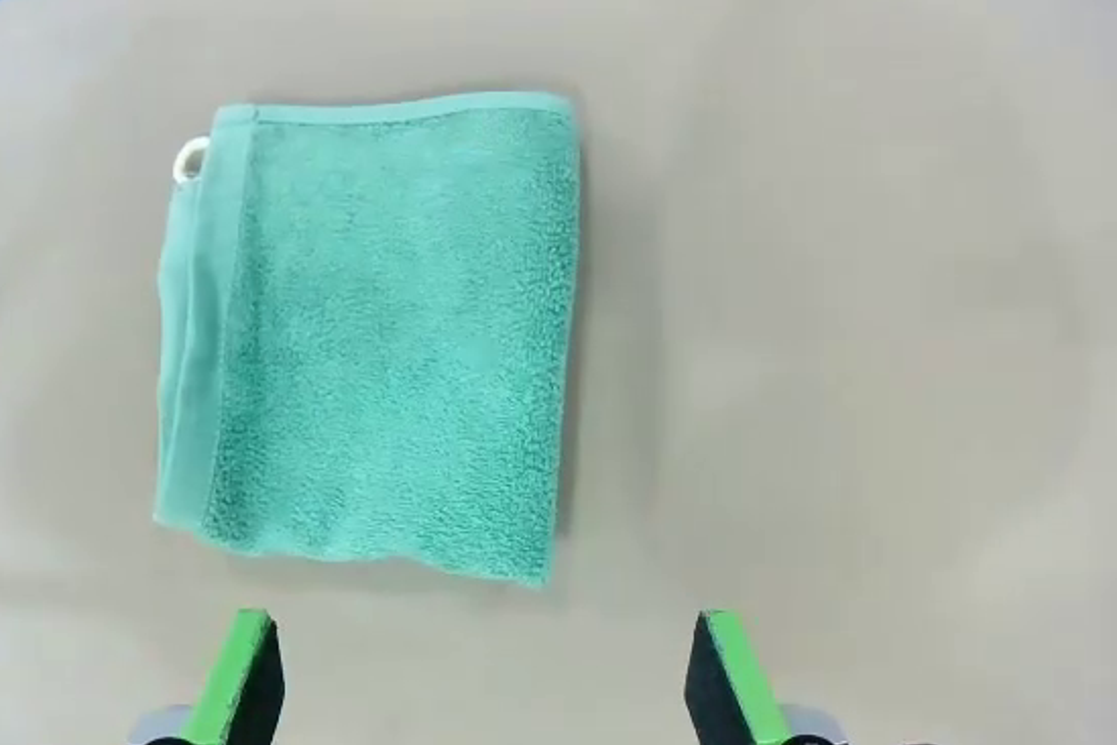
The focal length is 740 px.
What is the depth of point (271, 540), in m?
0.32
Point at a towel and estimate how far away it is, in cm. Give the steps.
Position in the image: (369, 334)
Edge pixels: (343, 560), (383, 104)
Span in the image = sqrt((383 - 343)^2 + (560 - 104)^2) = 458 px
Actual span: about 19.6 cm
Distance from the camera = focal length * actual span / span in the image = 740 * 19.6 / 458 = 31.7 cm
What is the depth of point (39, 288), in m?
0.34
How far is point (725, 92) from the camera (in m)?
0.27
